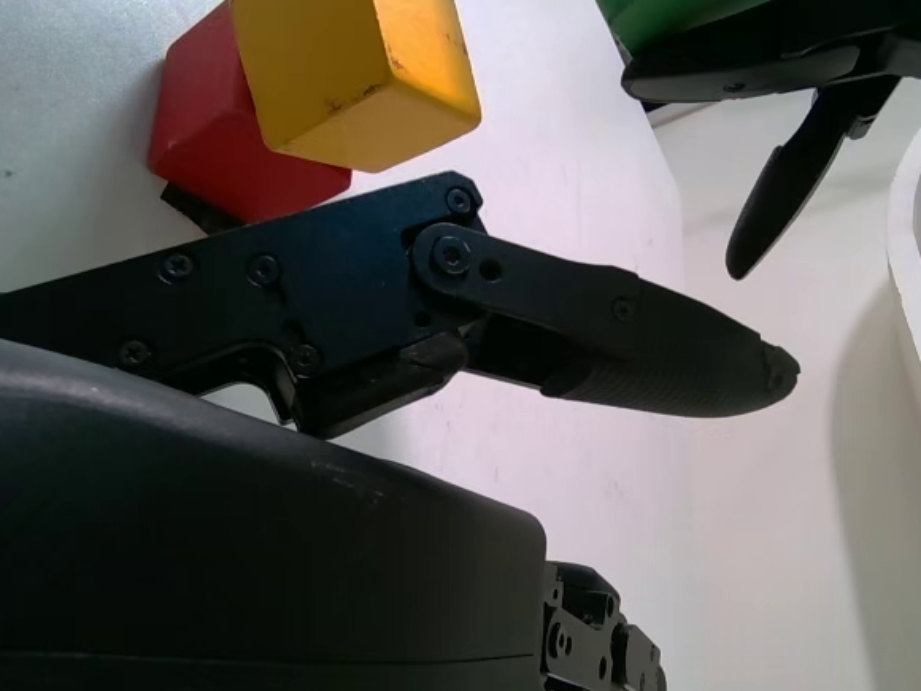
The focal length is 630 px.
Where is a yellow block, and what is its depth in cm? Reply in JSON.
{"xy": [359, 77], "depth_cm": 16.1}
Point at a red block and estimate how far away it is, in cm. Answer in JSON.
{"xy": [207, 148], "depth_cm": 19.1}
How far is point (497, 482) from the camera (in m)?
0.326
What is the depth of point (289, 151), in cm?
18.0
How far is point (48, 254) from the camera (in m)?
0.171
